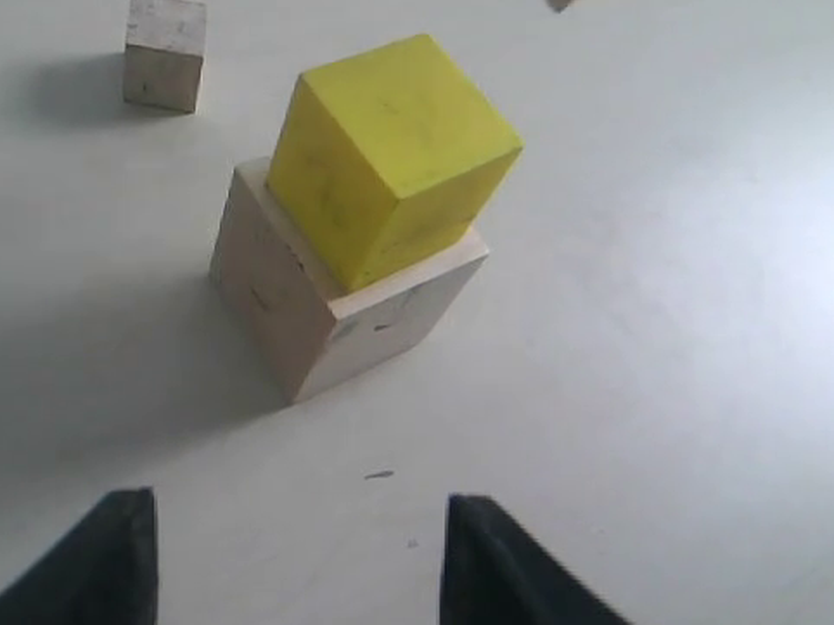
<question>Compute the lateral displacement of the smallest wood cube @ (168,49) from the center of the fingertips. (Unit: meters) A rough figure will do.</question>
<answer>0.07 to the left</answer>
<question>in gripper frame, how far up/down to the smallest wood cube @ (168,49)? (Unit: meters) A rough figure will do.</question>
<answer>0.05 up</answer>
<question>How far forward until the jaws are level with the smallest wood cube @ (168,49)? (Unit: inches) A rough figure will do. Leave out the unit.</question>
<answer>13</answer>
